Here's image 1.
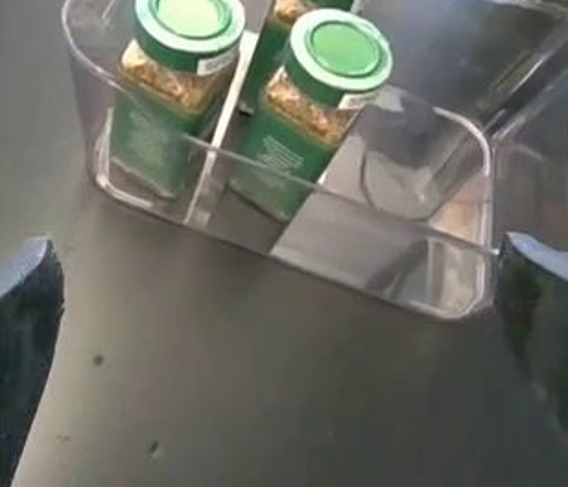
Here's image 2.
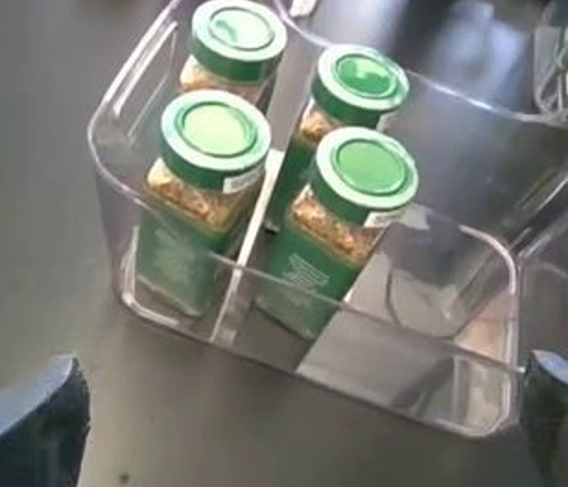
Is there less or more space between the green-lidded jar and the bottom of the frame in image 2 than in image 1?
Less.

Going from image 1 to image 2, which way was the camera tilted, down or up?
Up.

